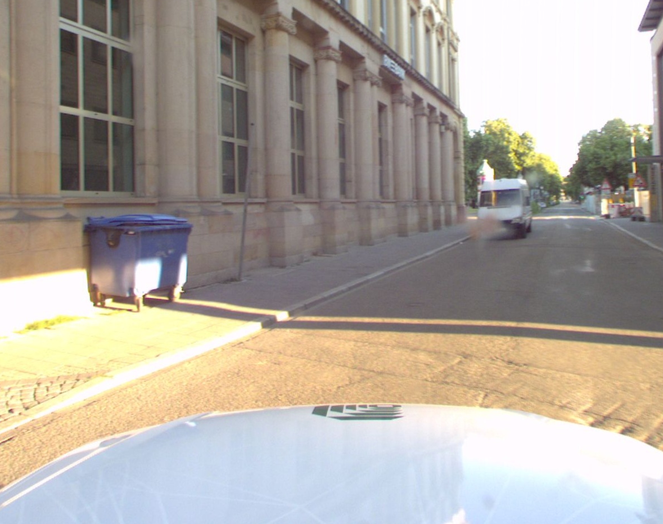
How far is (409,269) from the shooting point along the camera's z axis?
13.3m

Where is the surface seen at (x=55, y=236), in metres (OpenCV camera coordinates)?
(-3.56, -0.35, 7.18)

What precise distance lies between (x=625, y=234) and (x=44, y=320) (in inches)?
897

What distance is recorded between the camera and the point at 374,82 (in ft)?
60.9

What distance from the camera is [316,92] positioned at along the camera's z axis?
15.6 metres

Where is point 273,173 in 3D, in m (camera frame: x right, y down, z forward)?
(-1.41, -2.11, 12.97)

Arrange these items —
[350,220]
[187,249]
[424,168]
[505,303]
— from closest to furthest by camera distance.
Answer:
[505,303] < [187,249] < [350,220] < [424,168]

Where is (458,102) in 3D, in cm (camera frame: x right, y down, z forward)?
(832, -1040, 3470)

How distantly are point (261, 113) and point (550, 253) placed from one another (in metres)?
8.72

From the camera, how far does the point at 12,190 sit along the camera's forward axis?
270 inches

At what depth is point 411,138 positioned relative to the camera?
23171 mm

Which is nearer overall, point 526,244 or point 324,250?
point 324,250

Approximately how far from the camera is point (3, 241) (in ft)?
21.4

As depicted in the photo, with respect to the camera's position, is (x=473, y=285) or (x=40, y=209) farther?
(x=473, y=285)

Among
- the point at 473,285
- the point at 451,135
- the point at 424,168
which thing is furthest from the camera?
the point at 451,135

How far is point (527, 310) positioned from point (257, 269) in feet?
21.5

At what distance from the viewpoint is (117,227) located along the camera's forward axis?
784 centimetres

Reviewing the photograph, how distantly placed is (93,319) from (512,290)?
646 centimetres

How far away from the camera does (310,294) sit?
9.54m

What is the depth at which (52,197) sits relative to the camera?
7.20 m

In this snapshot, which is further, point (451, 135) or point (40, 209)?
point (451, 135)

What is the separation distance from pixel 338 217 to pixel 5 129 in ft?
33.1

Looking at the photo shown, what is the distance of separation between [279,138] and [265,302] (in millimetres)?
5346
